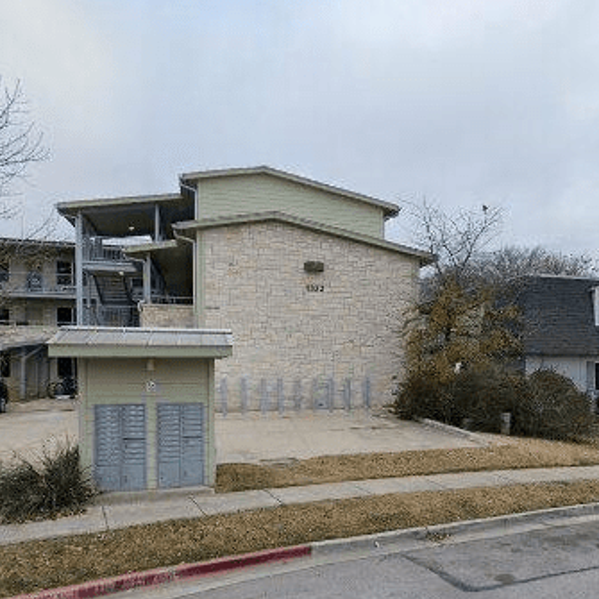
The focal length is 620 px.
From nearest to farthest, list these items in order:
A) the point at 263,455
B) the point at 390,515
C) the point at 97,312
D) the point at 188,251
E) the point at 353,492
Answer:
the point at 390,515 < the point at 353,492 < the point at 263,455 < the point at 188,251 < the point at 97,312

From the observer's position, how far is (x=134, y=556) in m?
6.84

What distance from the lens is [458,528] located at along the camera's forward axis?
25.8ft

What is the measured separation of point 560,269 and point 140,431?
45.2 m

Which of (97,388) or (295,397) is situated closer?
(97,388)

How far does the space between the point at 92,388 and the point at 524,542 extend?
6511mm

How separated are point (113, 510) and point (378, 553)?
3874mm

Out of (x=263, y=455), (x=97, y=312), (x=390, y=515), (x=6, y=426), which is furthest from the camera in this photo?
(x=97, y=312)

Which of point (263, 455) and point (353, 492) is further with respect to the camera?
point (263, 455)

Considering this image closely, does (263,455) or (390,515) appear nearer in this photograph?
(390,515)

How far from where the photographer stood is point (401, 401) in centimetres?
2004

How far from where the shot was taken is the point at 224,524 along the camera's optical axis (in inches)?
313

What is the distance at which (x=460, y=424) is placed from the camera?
17.3 meters

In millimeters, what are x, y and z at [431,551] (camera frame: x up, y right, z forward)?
(-3032, 1584, 7096)

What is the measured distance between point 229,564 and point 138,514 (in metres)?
2.35

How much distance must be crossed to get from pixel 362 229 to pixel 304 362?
8.64 meters

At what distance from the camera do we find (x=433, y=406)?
60.4 feet

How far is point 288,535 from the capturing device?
7.43 metres

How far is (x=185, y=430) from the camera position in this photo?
987cm

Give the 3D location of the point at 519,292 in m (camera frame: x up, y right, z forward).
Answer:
(0.30, 8.88, 24.27)

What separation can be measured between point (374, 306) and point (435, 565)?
17845mm

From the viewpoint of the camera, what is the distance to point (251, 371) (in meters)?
22.5

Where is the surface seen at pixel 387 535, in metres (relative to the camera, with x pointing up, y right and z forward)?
(-2.95, 1.09, 7.48)
